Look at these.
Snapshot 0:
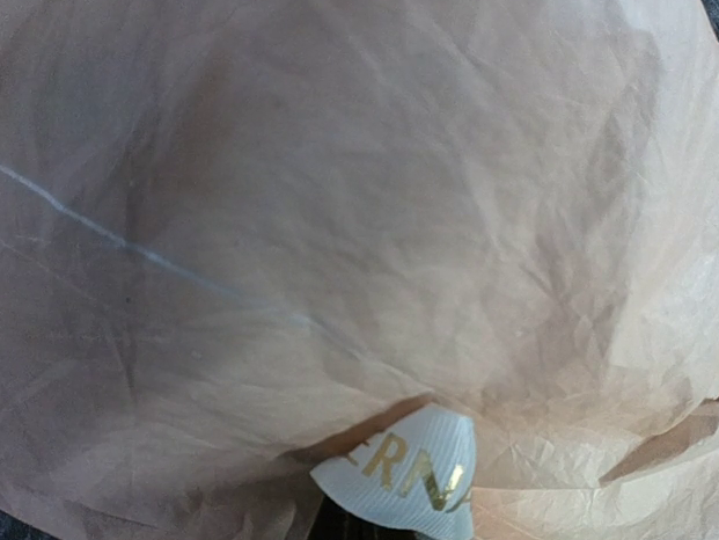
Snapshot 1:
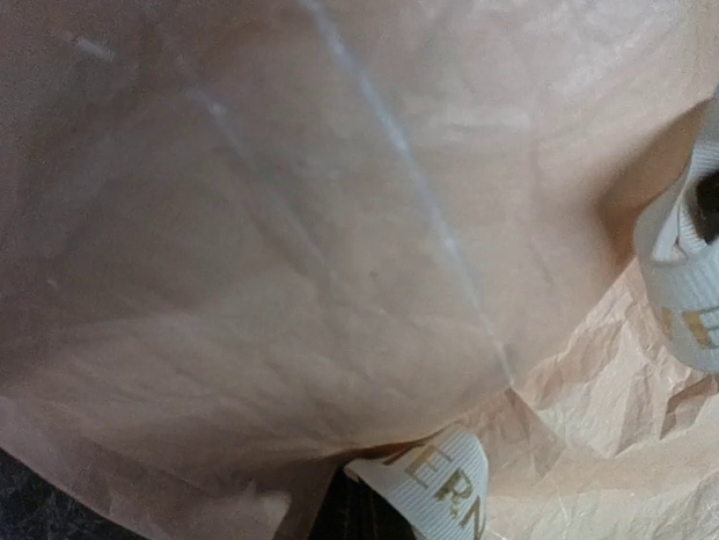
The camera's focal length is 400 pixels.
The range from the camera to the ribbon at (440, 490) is seven centimetres.
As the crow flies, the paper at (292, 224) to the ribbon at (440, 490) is six centimetres.
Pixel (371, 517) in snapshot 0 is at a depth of six centimetres.
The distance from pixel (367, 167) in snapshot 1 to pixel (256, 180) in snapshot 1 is two centimetres.
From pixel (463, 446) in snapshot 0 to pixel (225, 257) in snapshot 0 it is six centimetres.
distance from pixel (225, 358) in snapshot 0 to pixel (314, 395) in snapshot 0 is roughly two centimetres
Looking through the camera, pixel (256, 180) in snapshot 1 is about six centimetres away.
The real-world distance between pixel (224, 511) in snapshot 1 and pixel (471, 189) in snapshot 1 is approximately nine centimetres.
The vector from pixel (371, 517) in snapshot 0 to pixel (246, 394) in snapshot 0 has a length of three centimetres.
